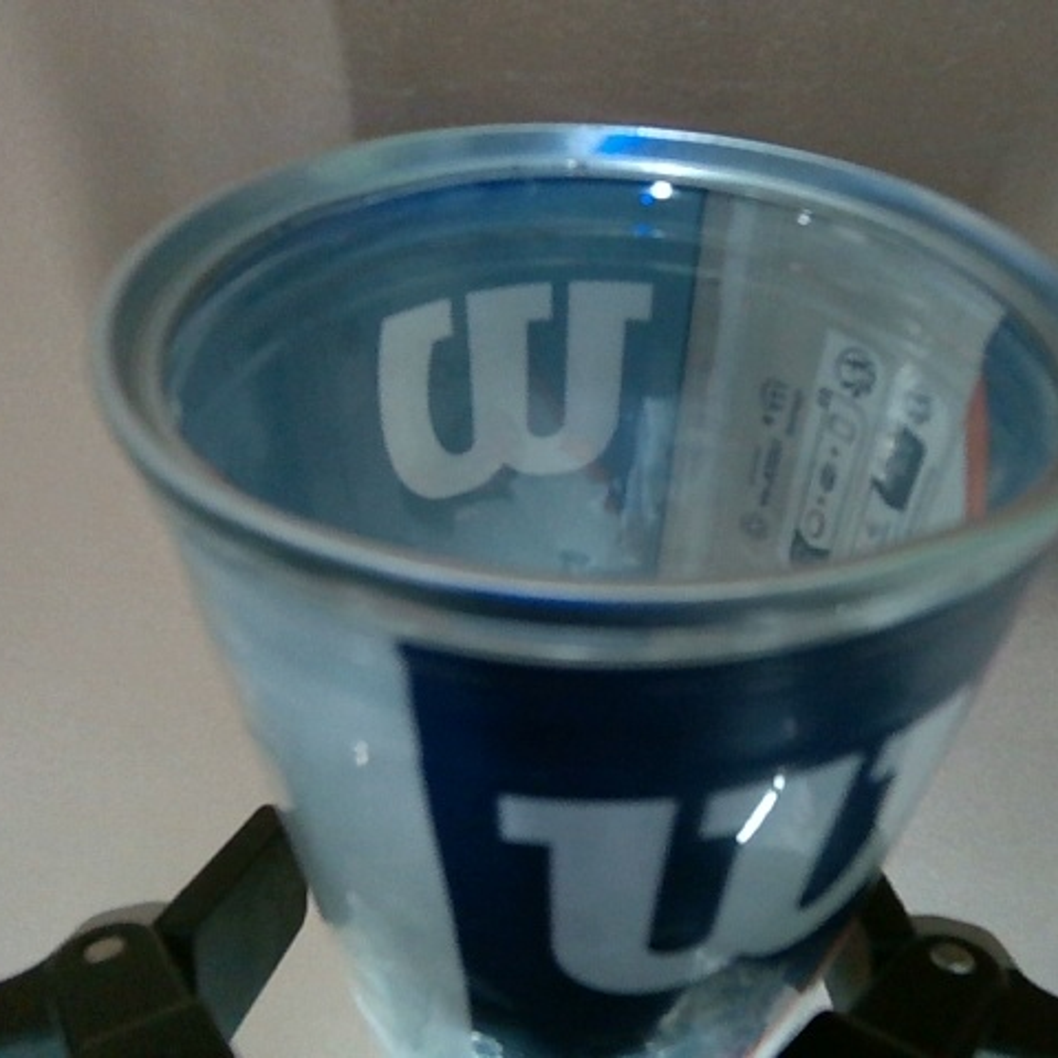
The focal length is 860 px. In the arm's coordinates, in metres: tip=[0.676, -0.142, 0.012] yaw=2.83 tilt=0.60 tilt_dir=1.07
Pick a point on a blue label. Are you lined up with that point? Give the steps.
Blue label: at (494, 761)
Spot straight below the gripper: (572, 776)
Gap right in the image ~ 0.004 m
Gap up in the image ~ 0.084 m
Image right, in the arm's axes = (cos(yaw), sin(yaw)) = (cos(2.83), sin(2.83)) = (-0.952, 0.307)
Image up, in the arm's axes = (-sin(yaw), cos(yaw)) = (-0.307, -0.952)
Move = gap right * image right + gap up * image up = 0.004 * (-0.952, 0.307) + 0.084 * (-0.307, -0.952) = (-0.030, -0.079) m
New position = tip + move = (0.676, -0.142) + (-0.030, -0.079) = (0.646, -0.221) m
Distance to move = sqrt((-0.030)**2 + (-0.079)**2) = 0.085 m
Lined up (within 0.02 m)? 0.085 >= 0.02, so no
